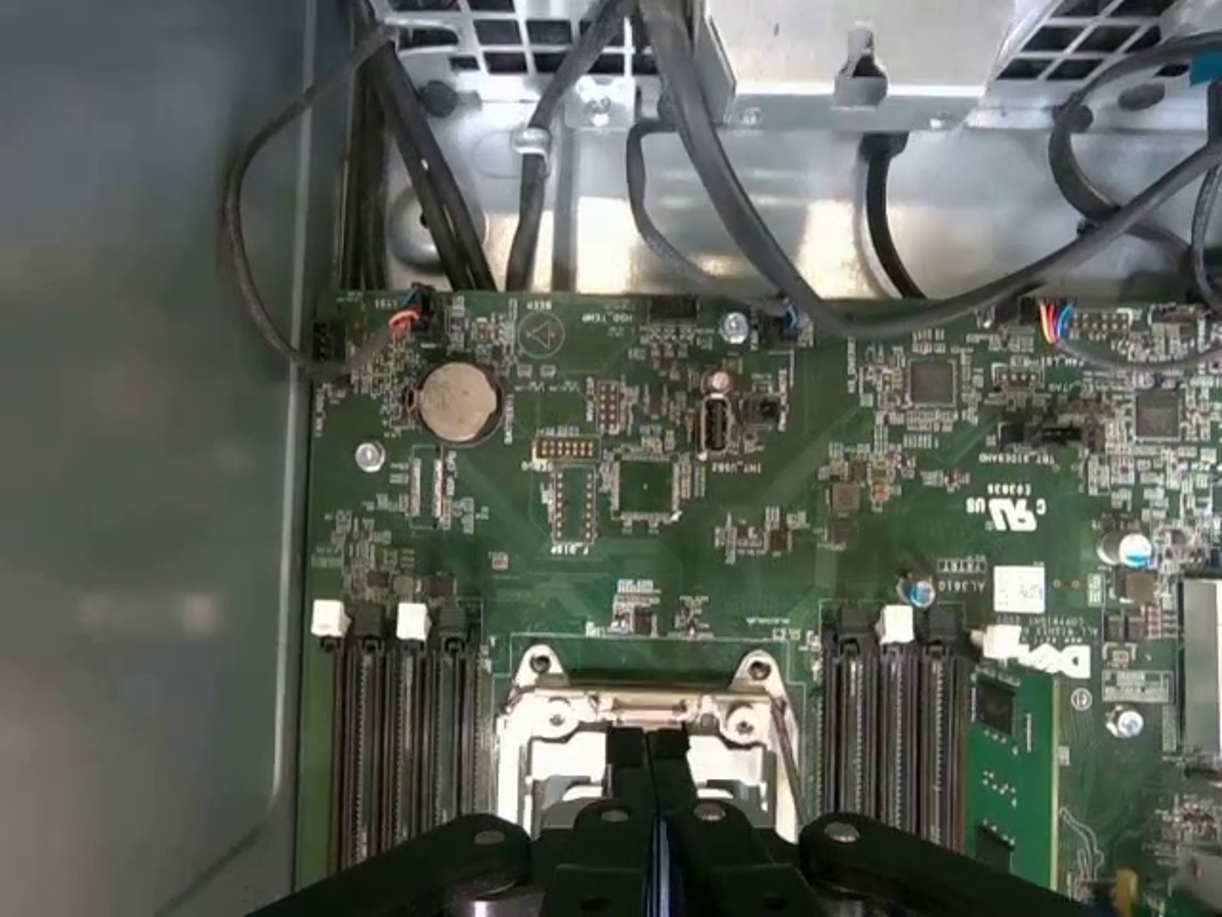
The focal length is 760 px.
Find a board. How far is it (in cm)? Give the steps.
Pixel: (655, 486)
Edges: (307, 586), (1183, 611)
Size in the image = √((1183 − 307)² + (611 − 586)²) = 876 px
Actual size ≈ 22.6 cm
Distance = focal length × actual size ÷ size in the image = 760 × 22.6 ÷ 876 = 19.6 cm
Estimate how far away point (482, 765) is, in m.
0.193
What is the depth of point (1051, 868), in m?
0.156
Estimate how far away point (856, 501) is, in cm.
19.3
